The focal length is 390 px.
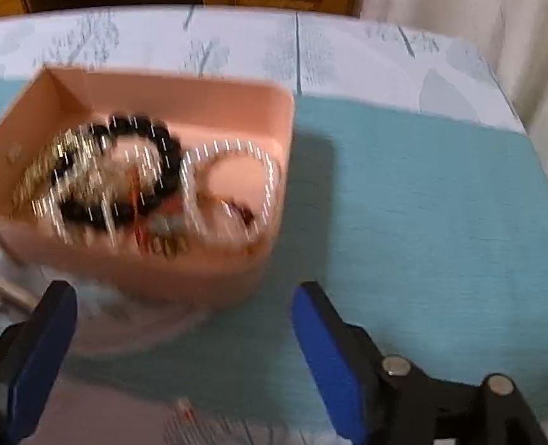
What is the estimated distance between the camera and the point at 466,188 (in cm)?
25.1

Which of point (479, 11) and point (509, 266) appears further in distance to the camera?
point (479, 11)

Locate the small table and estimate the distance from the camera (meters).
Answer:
[375,45], 0.342 meters

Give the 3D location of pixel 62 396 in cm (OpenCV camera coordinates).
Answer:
(-9.6, 8.8, 15.6)

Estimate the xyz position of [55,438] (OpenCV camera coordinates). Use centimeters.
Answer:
(-9.5, 10.6, 14.3)

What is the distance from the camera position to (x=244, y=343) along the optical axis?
0.18 metres

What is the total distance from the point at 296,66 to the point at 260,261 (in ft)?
0.68

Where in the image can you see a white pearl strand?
(234, 150)

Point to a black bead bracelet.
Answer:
(156, 140)

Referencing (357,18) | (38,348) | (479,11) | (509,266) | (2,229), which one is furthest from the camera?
(357,18)

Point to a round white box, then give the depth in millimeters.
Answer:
[119, 326], 180 millimeters

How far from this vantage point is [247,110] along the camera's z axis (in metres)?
0.24

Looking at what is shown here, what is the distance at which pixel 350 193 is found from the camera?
23.9 centimetres

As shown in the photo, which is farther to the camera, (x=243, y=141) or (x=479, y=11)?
(x=479, y=11)

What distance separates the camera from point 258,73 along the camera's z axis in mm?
300

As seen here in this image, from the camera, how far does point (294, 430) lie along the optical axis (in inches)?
6.40

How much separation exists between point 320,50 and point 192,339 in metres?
0.27

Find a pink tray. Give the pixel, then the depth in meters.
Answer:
[119,92], 0.236 meters

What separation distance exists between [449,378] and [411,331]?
3.5cm

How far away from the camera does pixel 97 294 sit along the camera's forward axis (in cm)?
18.8

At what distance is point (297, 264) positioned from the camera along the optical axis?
21.0 cm

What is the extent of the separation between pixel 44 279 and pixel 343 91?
251 millimetres
